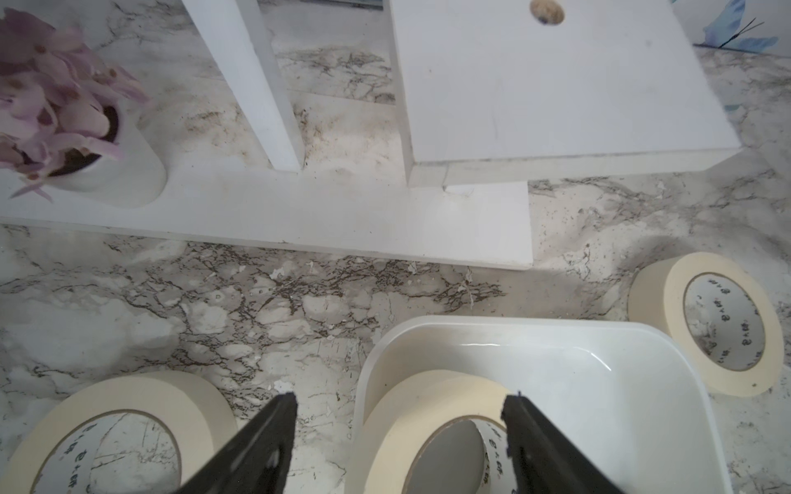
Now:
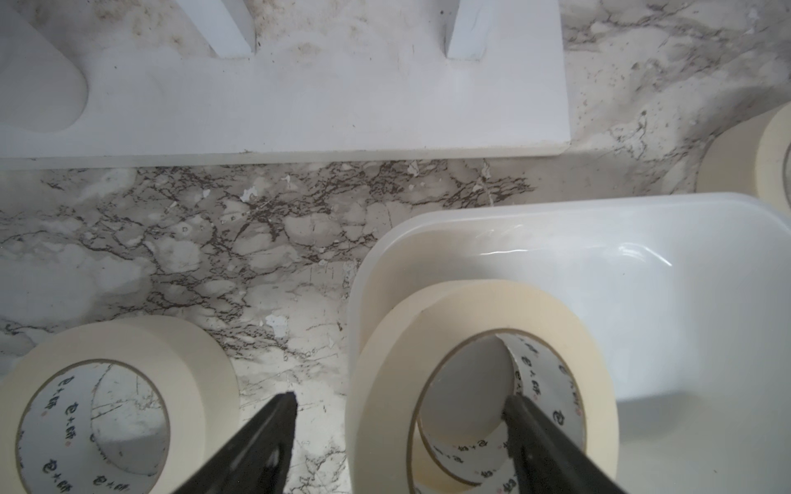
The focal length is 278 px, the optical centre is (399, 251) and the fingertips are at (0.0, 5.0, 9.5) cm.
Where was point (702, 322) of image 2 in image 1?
[638, 422]
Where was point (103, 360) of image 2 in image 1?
[134, 410]
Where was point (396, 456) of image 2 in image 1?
out of view
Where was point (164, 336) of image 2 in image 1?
[190, 393]
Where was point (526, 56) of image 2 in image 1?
[502, 197]
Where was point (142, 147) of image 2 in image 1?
[200, 229]
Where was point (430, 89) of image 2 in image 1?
[431, 212]
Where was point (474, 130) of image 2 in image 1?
[461, 246]
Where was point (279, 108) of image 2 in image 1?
[314, 212]
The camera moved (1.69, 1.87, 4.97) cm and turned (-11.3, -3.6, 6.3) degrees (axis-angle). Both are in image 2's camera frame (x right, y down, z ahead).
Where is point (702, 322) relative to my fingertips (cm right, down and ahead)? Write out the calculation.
Match in image 1: (638, 422)
Lens distortion: small
Corrected for the turn = (638, 422) rotated by (11.3, 3.6, -6.3) degrees = (661, 335)
Shift in x = 661 - 702 = -41 px
Pixels from centre = 661 - 399 = 262 px
Depth = (focal length × move right - pixels from centre × move ahead) / shift = (278 × 1.69 - 262 × 4.97) / (-41) = (469.82 - 1302.14) / (-41) = -832.32 / (-41) = 20.3 cm
Right of the camera ≈ 22.3 cm
Down from the camera ≈ 4.9 cm
From the fingertips = (right, down, depth) - fingertips = (22.3, 4.9, 20.3) - (0.0, 5.0, 9.5) = (22.3, -0.1, 10.8) cm
Between the fingers? no
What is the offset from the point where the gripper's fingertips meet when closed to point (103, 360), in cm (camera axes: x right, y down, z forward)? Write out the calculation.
Match in image 1: (134, 410)
Lens distortion: small
Corrected for the turn = (134, 410) rotated by (11.3, 3.6, -6.3) degrees = (200, 361)
Shift in x = 200 - 103 = 97 px
Pixels from centre = 200 - 399 = -199 px
Depth = (focal length × move right - pixels from centre × move ahead) / shift = (278 × 1.69 - (-199) × 4.97) / 97 = (469.82 - (-989.03)) / 97 = 1458.85 / 97 = 15.0 cm
Right of the camera ≈ -16.1 cm
Down from the camera ≈ 5.5 cm
From the fingertips = (right, down, depth) - fingertips = (-16.1, 5.5, 15.0) - (0.0, 5.0, 9.5) = (-16.1, 0.5, 5.5) cm
Between the fingers? no
